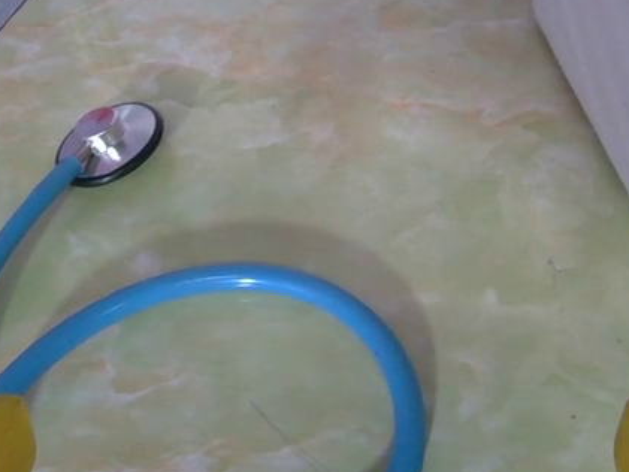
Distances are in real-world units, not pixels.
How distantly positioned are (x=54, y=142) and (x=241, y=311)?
0.403 feet

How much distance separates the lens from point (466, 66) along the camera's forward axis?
26.2cm

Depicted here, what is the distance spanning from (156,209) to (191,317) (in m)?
0.05

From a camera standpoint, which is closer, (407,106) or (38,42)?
(407,106)

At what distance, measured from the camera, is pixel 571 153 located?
22.5 centimetres

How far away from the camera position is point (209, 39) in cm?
28.9

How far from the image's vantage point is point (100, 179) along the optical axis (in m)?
0.22

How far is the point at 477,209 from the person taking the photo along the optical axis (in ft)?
0.69

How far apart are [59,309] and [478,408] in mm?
137

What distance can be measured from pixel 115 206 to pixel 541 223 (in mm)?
156

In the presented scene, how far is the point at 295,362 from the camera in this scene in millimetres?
179

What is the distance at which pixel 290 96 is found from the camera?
0.26 meters

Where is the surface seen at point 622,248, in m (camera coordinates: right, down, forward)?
(0.103, 0.004, 0.196)

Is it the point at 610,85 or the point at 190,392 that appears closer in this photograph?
the point at 190,392

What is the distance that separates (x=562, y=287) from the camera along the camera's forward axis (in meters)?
0.19

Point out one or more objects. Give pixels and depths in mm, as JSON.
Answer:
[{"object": "blue stethoscope tube", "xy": [286, 286], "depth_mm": 190}]

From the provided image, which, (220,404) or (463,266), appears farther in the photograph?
(463,266)

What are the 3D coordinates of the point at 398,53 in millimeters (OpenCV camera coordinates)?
(39, -86, 272)
